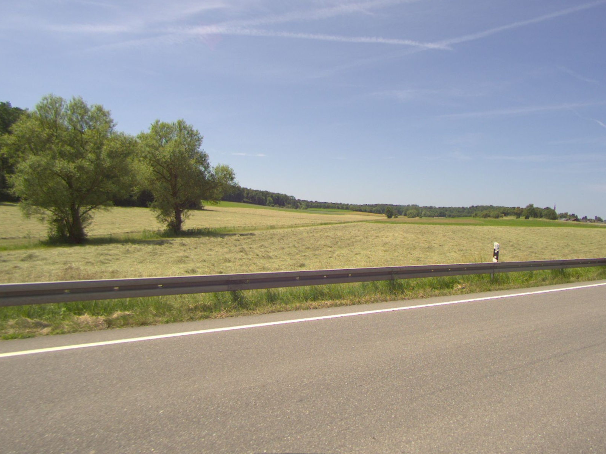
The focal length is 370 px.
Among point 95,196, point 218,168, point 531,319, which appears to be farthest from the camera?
point 218,168

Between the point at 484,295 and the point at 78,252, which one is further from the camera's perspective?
the point at 78,252

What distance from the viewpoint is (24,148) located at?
99.2ft

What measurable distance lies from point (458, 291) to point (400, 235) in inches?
2103

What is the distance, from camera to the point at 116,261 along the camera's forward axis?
2101 cm

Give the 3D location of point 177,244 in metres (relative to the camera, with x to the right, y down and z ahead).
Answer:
(-10.82, 1.44, 31.87)

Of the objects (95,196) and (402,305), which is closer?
(402,305)

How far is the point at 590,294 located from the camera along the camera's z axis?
30.9ft

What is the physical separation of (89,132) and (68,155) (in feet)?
11.0

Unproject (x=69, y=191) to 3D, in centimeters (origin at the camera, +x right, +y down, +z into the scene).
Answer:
(-2007, -293, 3170)

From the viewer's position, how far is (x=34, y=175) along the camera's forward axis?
29358mm

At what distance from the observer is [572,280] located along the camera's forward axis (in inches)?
469

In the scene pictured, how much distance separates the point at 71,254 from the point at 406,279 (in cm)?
2088

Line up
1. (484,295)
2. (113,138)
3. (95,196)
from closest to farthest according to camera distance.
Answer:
(484,295)
(113,138)
(95,196)

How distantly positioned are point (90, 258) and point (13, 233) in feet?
59.3

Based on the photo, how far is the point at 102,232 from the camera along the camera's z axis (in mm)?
39773

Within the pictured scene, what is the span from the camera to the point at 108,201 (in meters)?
38.1

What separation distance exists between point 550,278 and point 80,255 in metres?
24.0

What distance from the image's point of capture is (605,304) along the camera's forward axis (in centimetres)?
811

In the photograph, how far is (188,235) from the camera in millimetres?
41860

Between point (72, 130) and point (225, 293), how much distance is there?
1352 inches

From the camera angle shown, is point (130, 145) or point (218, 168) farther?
point (218, 168)

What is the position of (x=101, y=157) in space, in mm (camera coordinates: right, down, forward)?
(-17586, -5845, 32216)
